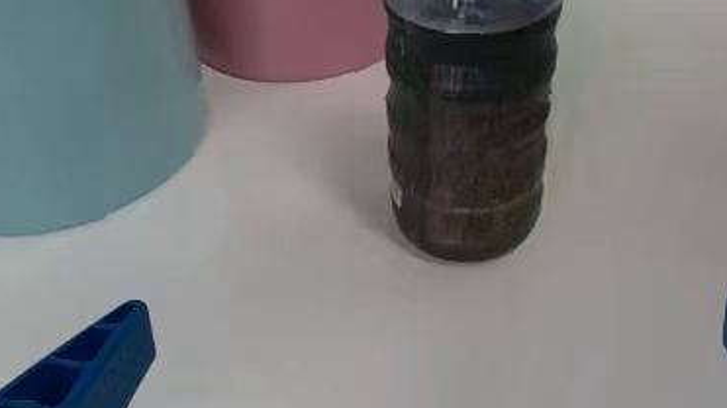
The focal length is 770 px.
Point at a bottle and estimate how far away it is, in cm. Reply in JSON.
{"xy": [473, 18], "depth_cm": 26.9}
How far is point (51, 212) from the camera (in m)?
0.349
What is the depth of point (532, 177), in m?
0.324
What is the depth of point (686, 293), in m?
0.320
